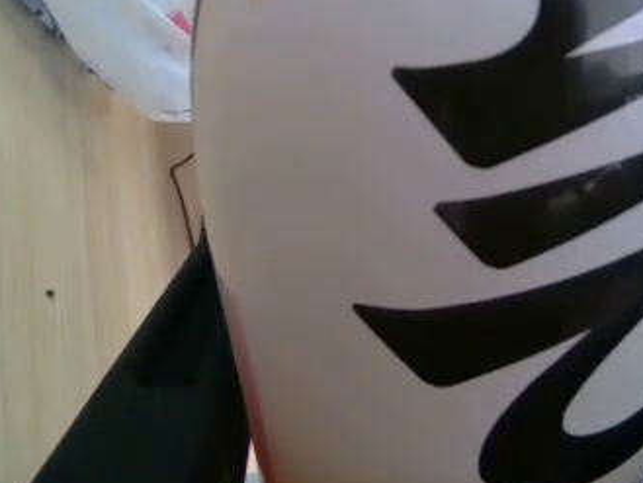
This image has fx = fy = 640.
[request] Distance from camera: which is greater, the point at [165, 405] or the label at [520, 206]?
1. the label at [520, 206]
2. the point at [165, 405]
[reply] 2. the point at [165, 405]
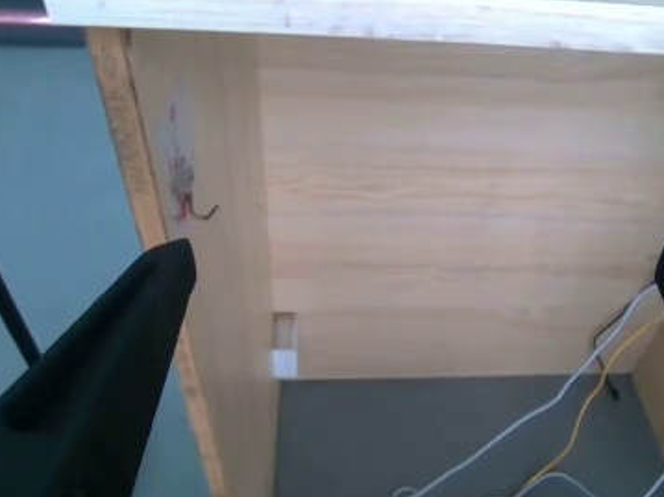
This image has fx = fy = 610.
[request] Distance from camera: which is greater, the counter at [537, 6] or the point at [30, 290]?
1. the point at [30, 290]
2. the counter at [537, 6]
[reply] 1. the point at [30, 290]
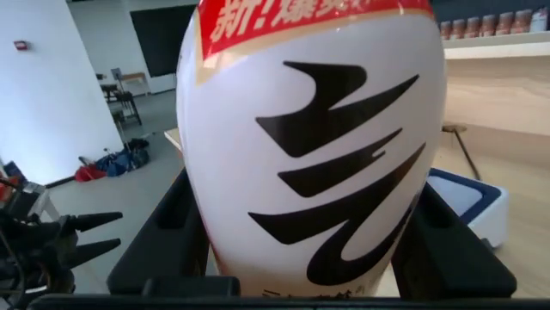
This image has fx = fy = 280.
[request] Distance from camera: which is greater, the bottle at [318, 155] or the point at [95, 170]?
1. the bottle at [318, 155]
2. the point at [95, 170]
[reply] 2. the point at [95, 170]
